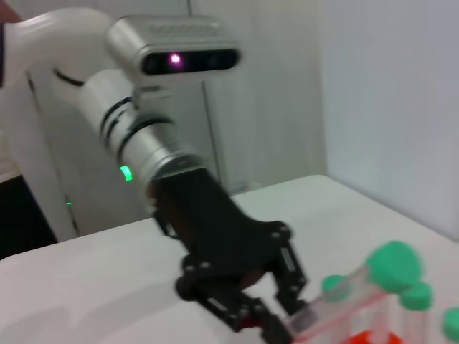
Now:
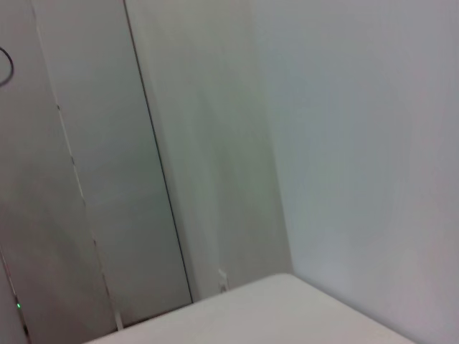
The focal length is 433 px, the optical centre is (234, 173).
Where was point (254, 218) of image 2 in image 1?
[291, 127]
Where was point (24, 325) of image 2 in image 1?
[74, 220]
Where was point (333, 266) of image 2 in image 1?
[364, 165]
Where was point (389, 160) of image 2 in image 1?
[430, 61]
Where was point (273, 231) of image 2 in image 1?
[308, 140]
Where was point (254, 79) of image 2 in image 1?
out of view
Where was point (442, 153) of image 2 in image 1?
out of view
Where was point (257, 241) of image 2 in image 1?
[291, 150]
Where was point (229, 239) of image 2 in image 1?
[263, 149]
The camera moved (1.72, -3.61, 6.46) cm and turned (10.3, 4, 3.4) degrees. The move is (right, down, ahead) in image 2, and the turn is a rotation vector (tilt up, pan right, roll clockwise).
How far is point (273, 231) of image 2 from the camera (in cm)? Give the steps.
In image 1: (308, 140)
Lens distortion: small
Without the rotation = (308, 140) rotated by (-10.3, -4, -3.4) degrees = (277, 215)
Shift in y = 215 − 231 = -16 px
Pixels from centre = 215 − 173 = 42 px
Depth = (focal length × move down − pixels from centre × move ahead) / shift = (433 × (-3.61) − 42 × 6.46) / (-16) = (-1563.13 − 271.32) / (-16) = -1834.45 / (-16) = 114.7 cm
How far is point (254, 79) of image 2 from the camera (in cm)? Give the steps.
In image 1: out of view, so can't triangulate
Depth ≈ 101.5 cm
